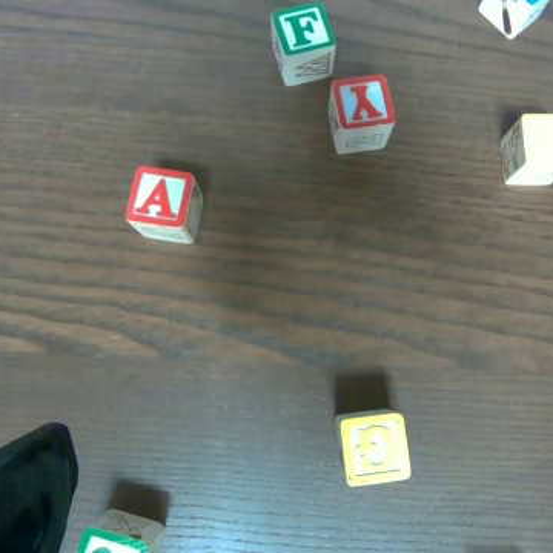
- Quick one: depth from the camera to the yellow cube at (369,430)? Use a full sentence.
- The z-distance from the camera to the yellow cube at (369,430) is 233 mm.
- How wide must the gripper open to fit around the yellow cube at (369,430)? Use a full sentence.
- The true width of the yellow cube at (369,430) is 29 mm.
